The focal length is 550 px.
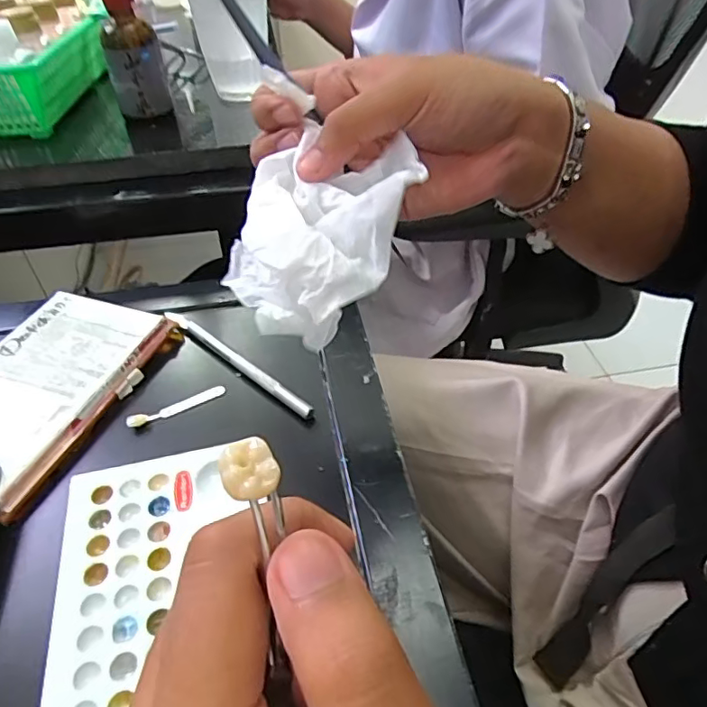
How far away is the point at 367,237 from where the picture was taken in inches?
8.12

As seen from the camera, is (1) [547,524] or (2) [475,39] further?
(2) [475,39]

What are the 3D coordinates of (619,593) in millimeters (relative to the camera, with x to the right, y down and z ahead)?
(155, 140, 319)

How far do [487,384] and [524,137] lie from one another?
0.211 metres

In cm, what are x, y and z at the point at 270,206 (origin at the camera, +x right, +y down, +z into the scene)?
(-3.5, -6.2, 23.0)

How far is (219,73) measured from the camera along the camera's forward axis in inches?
18.92

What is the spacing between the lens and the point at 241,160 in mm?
421

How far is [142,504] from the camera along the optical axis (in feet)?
0.856

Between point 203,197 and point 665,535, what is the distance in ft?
1.212

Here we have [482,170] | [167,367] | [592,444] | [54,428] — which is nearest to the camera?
[482,170]

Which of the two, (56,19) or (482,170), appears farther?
(56,19)

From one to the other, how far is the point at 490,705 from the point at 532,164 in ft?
1.201

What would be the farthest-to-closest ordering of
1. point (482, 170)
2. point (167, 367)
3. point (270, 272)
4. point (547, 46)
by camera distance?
point (547, 46) → point (167, 367) → point (482, 170) → point (270, 272)

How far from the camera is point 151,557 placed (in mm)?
241

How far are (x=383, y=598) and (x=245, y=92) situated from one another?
1.441ft

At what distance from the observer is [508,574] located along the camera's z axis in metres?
0.398

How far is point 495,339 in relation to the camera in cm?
78.5

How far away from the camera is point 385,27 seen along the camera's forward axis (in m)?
0.616

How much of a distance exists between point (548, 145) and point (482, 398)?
204 mm

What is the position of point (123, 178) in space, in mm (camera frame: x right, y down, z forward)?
(-174, -133, 414)

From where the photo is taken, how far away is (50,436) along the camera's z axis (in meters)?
0.287

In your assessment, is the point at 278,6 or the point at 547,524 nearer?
the point at 547,524

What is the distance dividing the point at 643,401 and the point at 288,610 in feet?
1.285
